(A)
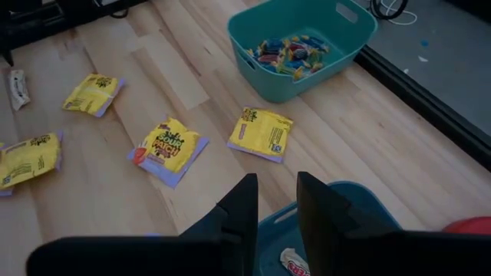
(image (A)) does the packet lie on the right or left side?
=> Left.
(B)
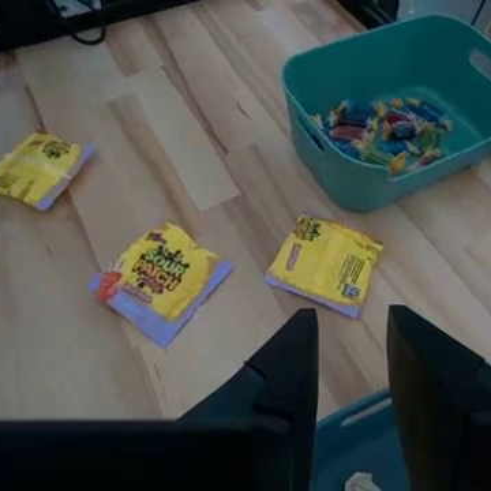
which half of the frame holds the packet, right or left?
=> Right.
